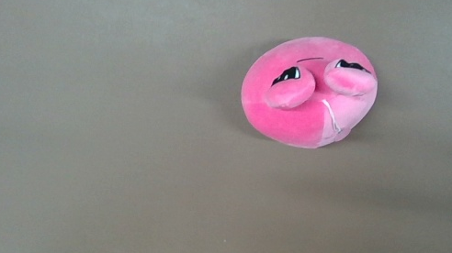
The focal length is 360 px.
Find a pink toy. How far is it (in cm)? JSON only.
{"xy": [310, 88], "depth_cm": 40.0}
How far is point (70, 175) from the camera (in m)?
0.623
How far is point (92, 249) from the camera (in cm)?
66.3
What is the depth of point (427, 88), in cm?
55.3
